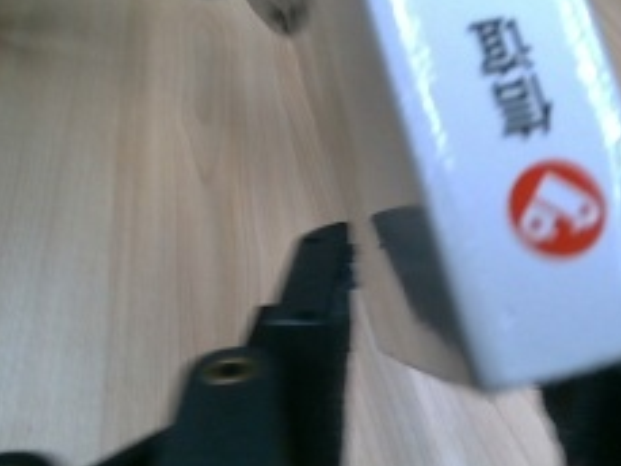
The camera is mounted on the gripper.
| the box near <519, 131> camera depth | 6 cm |
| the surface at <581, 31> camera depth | 6 cm |
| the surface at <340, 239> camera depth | 10 cm |
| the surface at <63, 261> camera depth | 26 cm |
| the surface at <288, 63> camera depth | 39 cm |
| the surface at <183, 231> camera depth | 28 cm |
